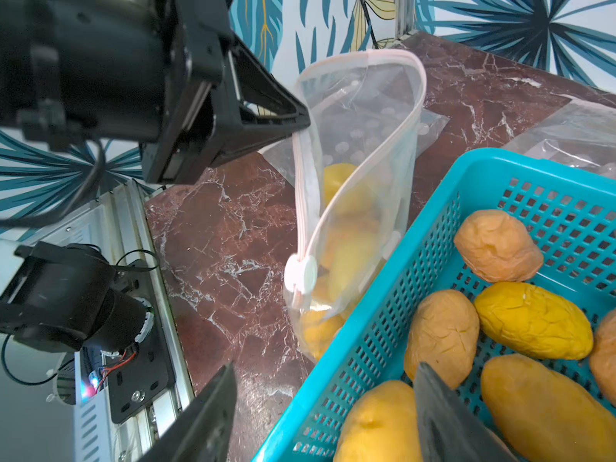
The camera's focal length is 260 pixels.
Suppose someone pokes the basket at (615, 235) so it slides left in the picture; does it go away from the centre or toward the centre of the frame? toward the centre
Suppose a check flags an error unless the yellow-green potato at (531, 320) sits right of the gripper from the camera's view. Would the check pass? yes
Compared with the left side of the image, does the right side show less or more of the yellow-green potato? more
